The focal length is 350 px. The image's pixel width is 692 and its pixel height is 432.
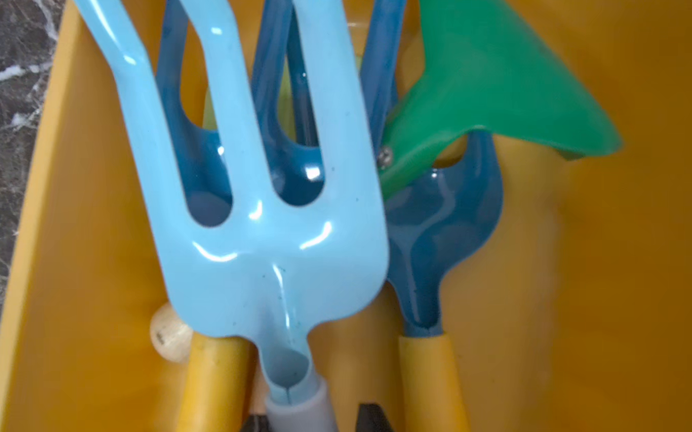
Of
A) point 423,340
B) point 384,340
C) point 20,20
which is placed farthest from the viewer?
point 20,20

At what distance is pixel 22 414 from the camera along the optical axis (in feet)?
0.243

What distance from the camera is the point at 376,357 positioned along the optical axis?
0.433 ft

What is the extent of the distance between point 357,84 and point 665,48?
0.083 metres

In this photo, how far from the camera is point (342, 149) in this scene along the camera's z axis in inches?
3.26

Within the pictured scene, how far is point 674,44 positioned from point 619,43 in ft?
0.054

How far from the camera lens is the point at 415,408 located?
0.107 meters

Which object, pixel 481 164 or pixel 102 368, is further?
pixel 481 164

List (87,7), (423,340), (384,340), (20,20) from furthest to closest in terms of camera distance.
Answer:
(20,20), (384,340), (423,340), (87,7)

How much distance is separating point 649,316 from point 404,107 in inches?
3.17

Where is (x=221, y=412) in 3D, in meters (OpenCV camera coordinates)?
(-0.038, 0.056, 0.098)

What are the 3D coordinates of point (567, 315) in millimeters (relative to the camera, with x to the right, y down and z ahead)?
(73, 32, 124)

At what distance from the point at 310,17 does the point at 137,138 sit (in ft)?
0.167

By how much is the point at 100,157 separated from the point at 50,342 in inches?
1.95

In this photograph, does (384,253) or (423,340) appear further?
(423,340)

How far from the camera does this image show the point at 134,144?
83mm

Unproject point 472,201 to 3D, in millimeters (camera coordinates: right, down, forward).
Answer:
(42, -4, 124)

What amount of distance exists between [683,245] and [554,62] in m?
0.051

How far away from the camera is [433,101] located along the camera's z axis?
0.333 feet

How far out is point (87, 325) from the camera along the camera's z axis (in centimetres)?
9.2

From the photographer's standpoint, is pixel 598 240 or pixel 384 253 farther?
pixel 598 240

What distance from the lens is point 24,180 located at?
0.502ft

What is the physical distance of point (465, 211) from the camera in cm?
12.4
